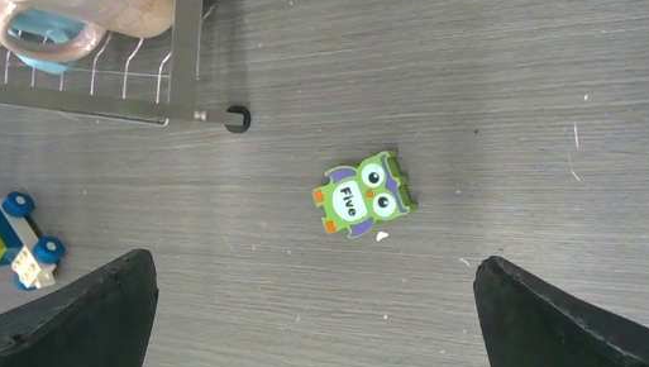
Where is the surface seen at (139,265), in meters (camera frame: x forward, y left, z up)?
(0.136, 0.046, -0.020)

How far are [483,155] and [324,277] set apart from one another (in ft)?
0.525

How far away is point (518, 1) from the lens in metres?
0.368

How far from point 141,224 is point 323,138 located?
21.1 cm

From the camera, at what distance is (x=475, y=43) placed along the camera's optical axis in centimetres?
38.3

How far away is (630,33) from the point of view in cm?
34.2

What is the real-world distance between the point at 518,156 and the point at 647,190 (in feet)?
0.267

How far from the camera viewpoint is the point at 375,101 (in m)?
0.417

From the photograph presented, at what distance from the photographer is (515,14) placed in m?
0.370

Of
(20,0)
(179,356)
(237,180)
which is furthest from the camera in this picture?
(179,356)

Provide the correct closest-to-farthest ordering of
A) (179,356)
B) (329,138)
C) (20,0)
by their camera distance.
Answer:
(20,0) < (329,138) < (179,356)

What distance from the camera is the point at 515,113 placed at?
37.4 centimetres

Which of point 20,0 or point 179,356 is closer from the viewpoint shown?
point 20,0

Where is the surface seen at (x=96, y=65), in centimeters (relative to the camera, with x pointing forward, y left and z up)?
(53.4, 22.1, 11.5)

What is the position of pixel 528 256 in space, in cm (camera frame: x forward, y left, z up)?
(37.6, -14.1, -5.0)

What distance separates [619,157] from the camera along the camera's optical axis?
1.144 feet

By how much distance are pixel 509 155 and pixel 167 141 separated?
0.987ft

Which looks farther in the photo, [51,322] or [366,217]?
[366,217]

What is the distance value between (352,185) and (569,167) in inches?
5.92

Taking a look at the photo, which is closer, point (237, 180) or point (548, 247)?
point (548, 247)

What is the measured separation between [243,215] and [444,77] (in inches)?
8.05

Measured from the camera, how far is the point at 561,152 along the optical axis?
36.3cm

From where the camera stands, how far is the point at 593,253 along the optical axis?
35.9 cm
